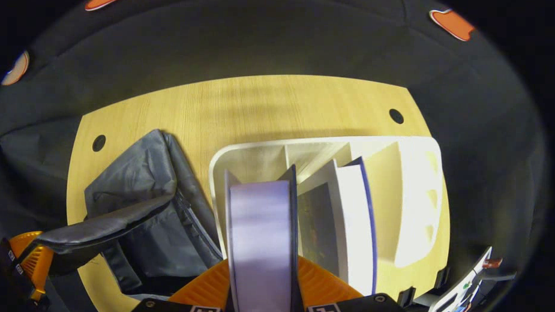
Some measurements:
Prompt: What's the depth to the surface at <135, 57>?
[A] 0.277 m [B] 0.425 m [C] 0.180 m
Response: [A] 0.277 m

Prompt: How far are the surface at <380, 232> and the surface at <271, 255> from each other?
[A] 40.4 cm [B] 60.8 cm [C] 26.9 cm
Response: [C] 26.9 cm

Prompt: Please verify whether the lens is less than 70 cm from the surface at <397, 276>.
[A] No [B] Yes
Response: [B] Yes

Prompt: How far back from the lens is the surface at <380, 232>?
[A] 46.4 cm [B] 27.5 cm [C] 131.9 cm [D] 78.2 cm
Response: [B] 27.5 cm

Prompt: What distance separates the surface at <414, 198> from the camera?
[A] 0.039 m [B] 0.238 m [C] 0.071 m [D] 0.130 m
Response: [B] 0.238 m

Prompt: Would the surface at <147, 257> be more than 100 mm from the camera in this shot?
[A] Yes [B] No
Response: [A] Yes

